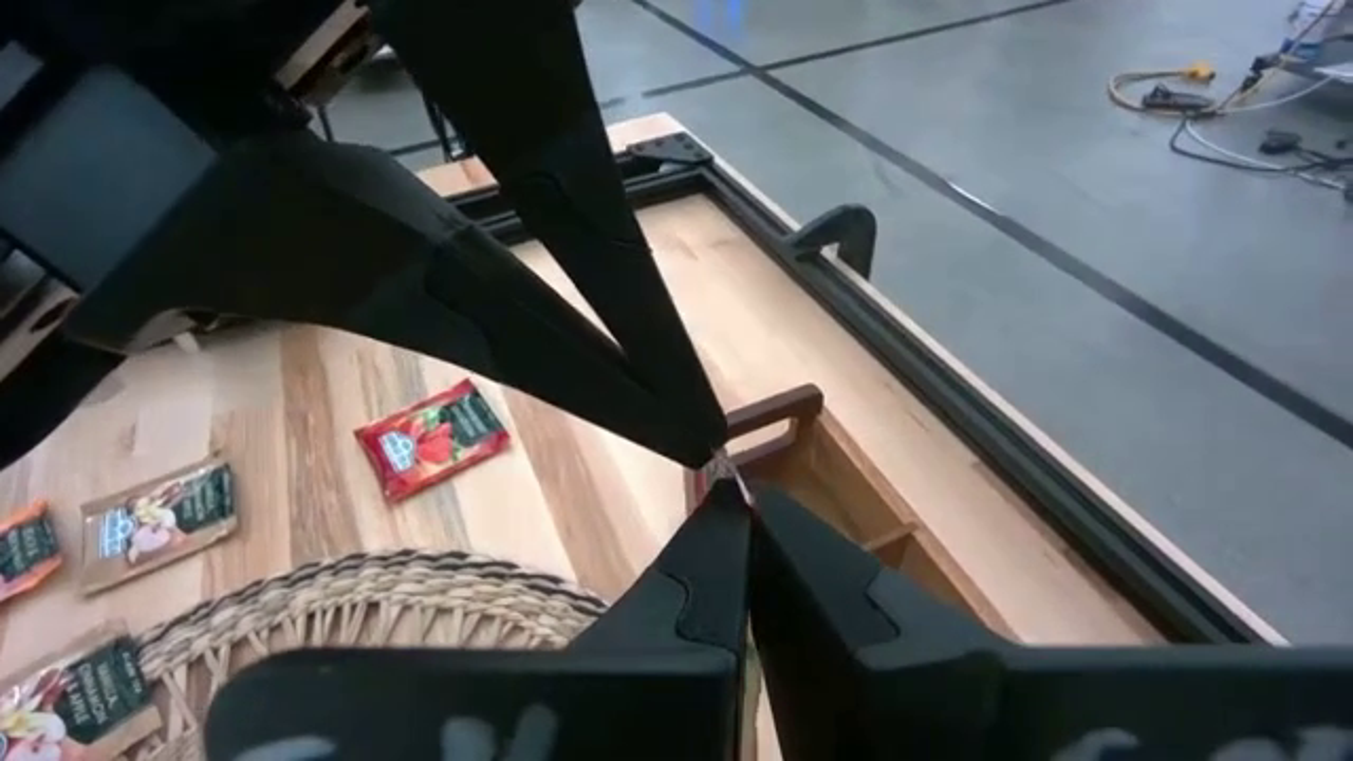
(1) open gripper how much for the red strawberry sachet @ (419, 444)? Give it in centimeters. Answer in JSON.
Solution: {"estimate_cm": 7.1}
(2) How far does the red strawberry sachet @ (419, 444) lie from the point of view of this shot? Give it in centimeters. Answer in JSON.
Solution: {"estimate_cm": 40.0}
